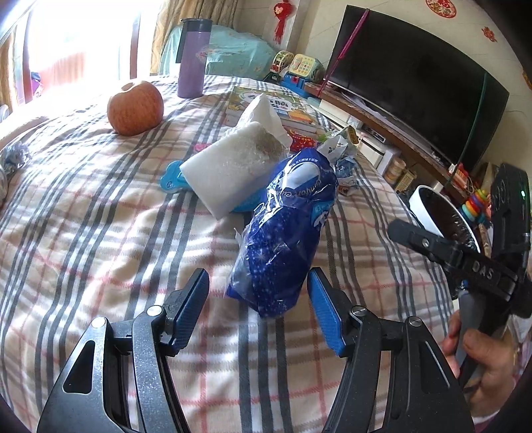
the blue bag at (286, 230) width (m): 0.04
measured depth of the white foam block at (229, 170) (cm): 15
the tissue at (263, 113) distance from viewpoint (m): 0.19
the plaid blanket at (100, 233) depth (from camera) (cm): 14
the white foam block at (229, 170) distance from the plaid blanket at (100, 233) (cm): 13
